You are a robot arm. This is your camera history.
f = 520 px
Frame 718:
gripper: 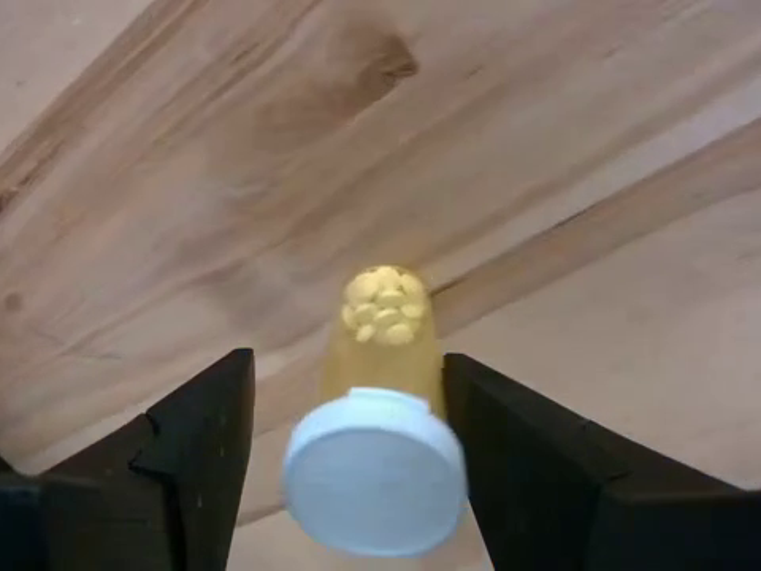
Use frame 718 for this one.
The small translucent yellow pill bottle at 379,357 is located 19 millimetres from the end effector's fingertips.
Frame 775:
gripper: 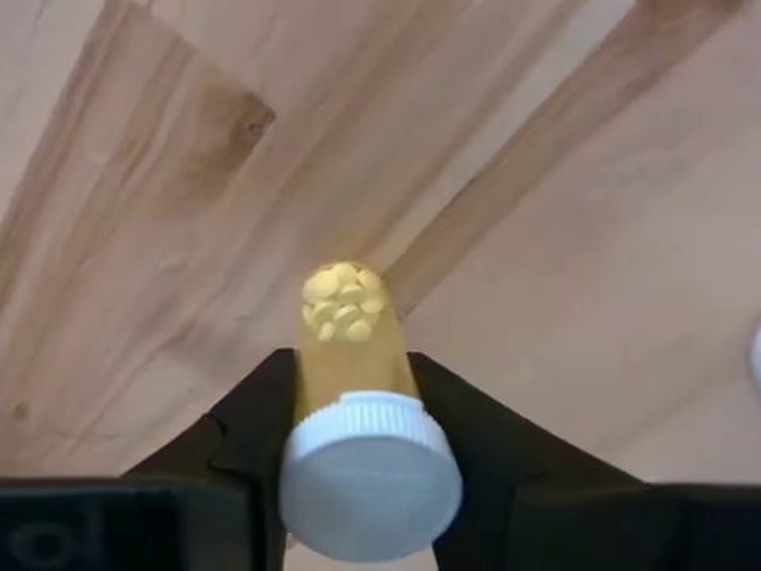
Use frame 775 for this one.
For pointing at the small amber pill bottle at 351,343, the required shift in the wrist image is up.
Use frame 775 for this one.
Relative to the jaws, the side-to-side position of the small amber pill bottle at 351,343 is 2 millimetres to the left.
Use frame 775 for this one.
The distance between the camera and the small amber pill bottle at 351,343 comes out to 98 millimetres.
